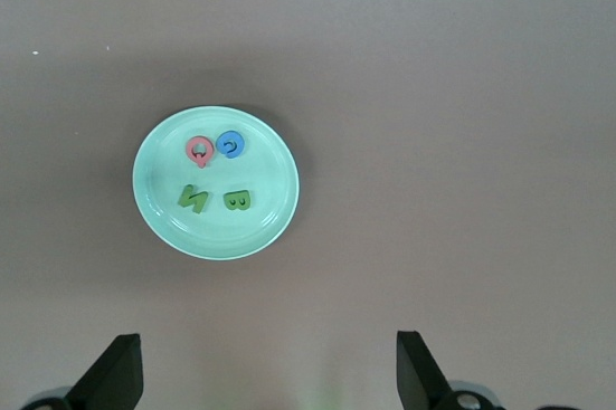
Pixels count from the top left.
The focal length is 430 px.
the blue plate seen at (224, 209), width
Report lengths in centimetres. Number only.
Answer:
19.8
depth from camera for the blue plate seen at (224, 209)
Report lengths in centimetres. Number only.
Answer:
55.2
